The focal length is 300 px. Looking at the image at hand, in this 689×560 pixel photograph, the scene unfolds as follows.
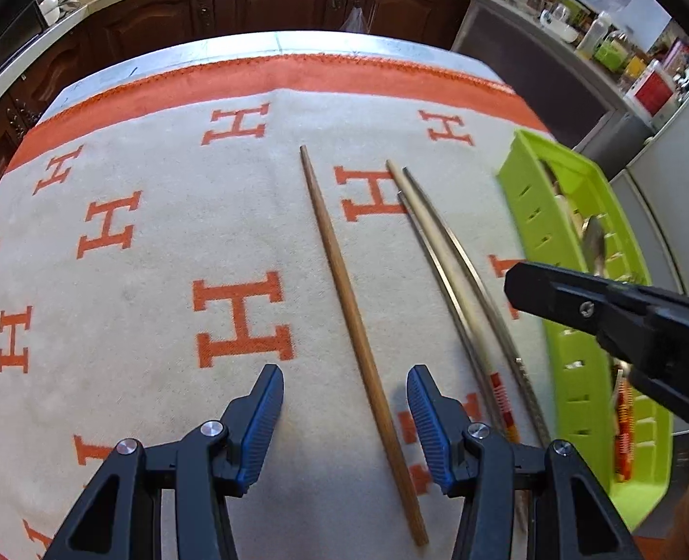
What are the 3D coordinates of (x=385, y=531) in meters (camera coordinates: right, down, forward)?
(0.020, 0.117, 0.103)

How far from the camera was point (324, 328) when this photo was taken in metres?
0.14

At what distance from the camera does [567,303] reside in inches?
3.11

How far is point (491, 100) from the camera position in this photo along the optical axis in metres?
0.28

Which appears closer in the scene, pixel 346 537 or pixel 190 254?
pixel 346 537

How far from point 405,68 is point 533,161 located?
0.652 feet

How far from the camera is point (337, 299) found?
14.8cm

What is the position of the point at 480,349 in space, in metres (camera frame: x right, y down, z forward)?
(0.073, 0.036, 0.147)

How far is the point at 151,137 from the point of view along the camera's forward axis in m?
0.18

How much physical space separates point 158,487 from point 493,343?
0.553ft

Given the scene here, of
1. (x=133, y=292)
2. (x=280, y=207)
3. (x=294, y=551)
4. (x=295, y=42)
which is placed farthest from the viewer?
(x=295, y=42)

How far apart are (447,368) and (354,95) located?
22.7cm

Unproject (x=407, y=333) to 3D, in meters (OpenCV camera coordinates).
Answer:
(0.032, 0.026, 0.146)

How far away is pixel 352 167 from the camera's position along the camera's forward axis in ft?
0.61

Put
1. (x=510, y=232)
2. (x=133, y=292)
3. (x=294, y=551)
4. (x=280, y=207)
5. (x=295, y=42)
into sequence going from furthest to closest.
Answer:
(x=295, y=42), (x=510, y=232), (x=280, y=207), (x=133, y=292), (x=294, y=551)

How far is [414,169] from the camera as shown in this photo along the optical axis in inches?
7.72

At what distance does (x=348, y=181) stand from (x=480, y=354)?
0.419ft

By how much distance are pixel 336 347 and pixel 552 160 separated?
9.21 inches

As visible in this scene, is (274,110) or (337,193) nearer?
(337,193)

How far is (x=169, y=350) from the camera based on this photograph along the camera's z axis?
12.4cm

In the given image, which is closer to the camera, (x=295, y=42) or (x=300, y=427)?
(x=300, y=427)

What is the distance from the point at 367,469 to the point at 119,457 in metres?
0.10

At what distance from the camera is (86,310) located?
0.397ft
